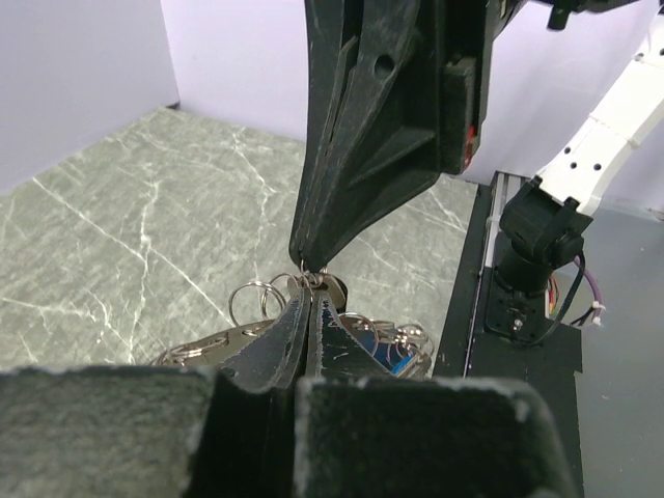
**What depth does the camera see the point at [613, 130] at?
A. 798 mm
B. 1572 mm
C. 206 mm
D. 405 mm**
D

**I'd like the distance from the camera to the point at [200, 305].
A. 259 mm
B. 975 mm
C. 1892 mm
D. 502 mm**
D

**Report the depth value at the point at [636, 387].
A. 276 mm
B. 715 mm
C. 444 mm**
C

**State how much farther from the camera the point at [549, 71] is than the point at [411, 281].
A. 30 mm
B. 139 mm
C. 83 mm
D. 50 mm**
C

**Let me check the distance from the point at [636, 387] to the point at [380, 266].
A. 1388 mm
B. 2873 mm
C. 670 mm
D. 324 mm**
D

